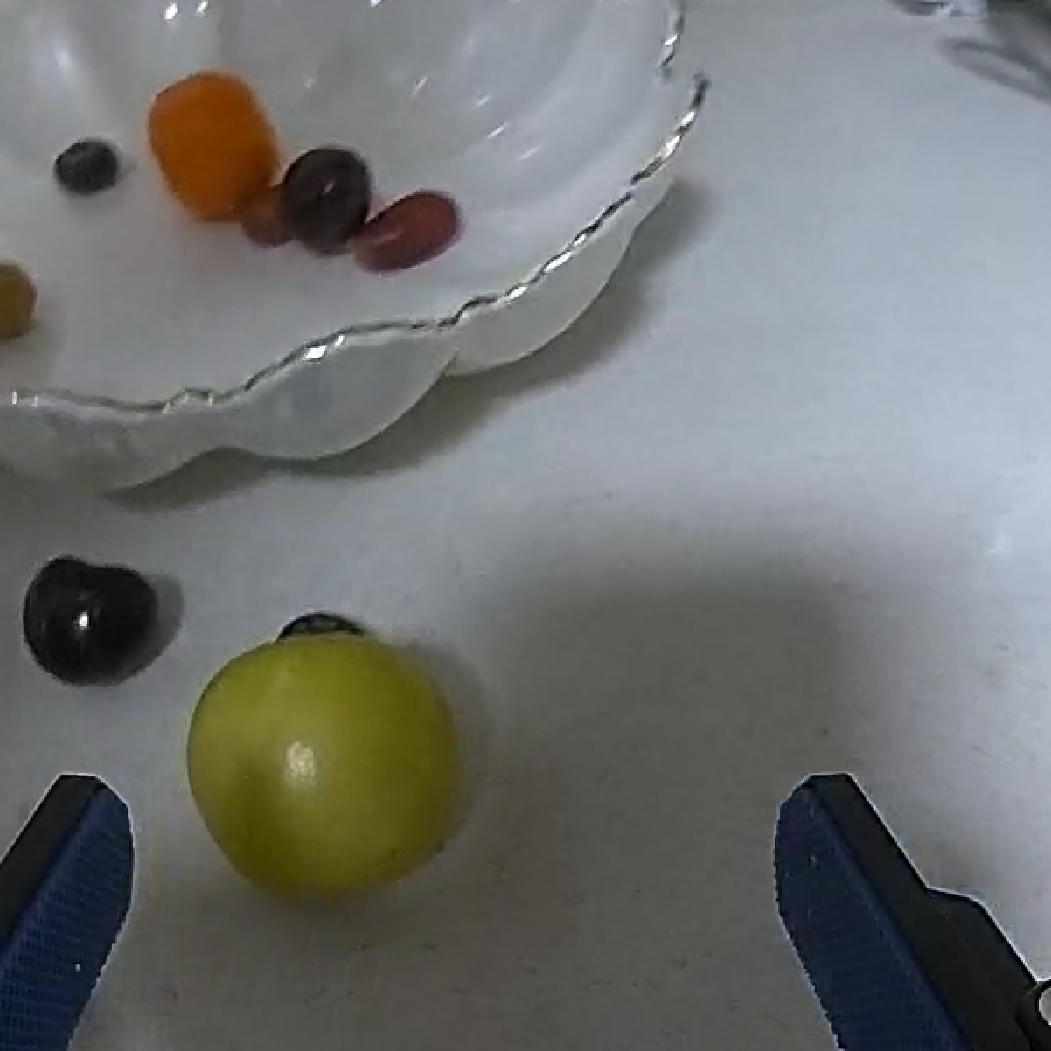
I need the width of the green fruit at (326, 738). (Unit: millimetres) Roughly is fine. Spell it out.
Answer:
forty-six millimetres
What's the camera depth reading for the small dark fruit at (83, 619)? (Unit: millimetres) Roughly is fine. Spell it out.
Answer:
two hundred fourteen millimetres
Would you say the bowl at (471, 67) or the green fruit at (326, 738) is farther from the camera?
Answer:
the bowl
